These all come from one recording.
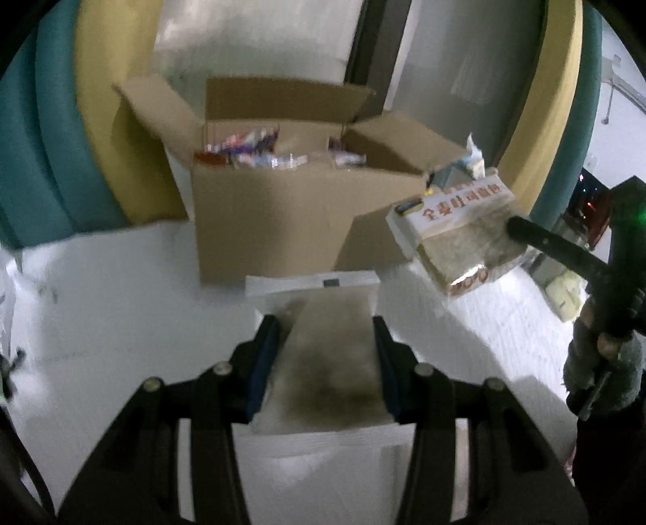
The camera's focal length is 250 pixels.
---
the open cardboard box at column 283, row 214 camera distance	23.1 cm.
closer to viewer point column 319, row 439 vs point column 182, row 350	Point column 319, row 439.
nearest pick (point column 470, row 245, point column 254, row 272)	Point column 470, row 245.
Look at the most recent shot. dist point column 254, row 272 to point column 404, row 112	52.4 cm.
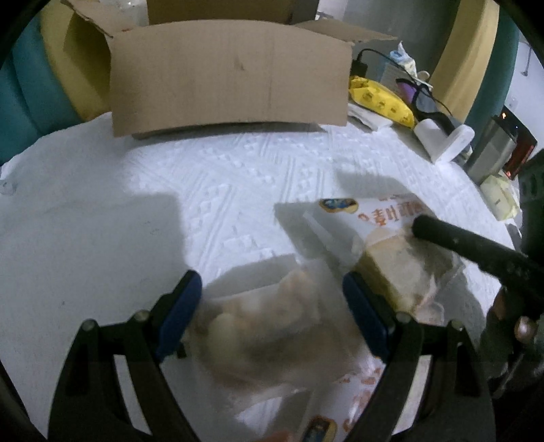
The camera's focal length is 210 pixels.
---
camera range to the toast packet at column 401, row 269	10.0 cm.
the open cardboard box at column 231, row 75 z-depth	15.9 cm.
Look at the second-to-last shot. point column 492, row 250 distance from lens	17.4 cm.
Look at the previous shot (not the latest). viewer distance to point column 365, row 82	38.4 cm.
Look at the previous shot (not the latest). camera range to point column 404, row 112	49.8 cm.
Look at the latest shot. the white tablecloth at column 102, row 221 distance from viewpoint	12.7 cm.
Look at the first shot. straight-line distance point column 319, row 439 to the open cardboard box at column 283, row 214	20.4 cm.
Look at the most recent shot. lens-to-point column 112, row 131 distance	20.3 cm.
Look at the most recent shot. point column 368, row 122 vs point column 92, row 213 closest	Point column 92, row 213.
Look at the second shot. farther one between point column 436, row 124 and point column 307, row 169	Point column 436, row 124.
